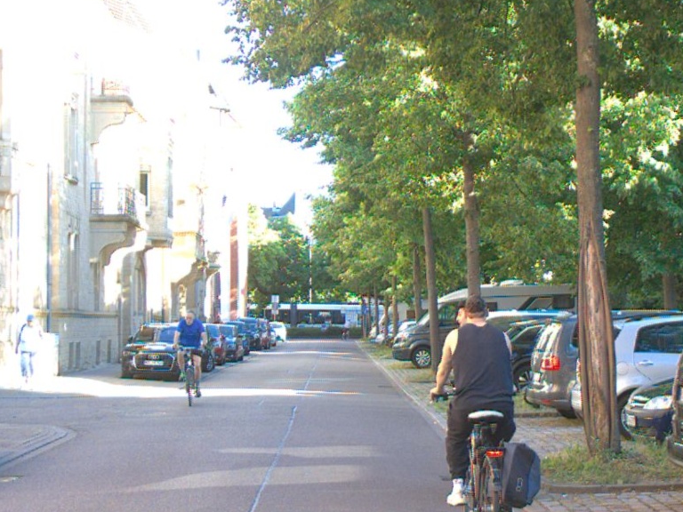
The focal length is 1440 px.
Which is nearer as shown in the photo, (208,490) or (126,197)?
(208,490)

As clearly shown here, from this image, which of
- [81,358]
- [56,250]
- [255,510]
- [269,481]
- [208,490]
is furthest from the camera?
[81,358]

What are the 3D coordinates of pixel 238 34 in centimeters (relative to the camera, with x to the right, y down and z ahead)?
(-97, -200, 1371)

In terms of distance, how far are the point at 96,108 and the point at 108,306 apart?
6909 mm

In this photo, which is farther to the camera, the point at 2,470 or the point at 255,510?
the point at 2,470

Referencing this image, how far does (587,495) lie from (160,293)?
52.5m

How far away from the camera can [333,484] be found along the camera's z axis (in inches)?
547

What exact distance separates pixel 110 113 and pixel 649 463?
108ft

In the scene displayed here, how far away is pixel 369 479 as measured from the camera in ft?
47.1

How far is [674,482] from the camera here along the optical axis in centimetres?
1322

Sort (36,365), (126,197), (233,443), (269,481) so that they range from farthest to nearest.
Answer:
1. (126,197)
2. (36,365)
3. (233,443)
4. (269,481)

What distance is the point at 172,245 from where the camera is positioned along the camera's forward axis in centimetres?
5601

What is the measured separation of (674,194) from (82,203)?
58.9 ft

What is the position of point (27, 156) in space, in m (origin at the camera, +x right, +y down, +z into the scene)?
(-7.88, -2.38, 36.24)

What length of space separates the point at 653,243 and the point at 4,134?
51.0ft

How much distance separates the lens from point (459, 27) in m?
16.7

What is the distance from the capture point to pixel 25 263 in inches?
1449

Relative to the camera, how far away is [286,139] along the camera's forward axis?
133ft

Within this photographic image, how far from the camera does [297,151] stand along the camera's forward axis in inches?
1608

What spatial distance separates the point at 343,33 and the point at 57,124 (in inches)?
1055

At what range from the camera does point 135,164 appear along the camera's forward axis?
53.8 meters

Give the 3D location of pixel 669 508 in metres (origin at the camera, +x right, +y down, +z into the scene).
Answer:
(2.75, 2.02, 11.91)

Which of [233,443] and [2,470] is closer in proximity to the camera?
[2,470]
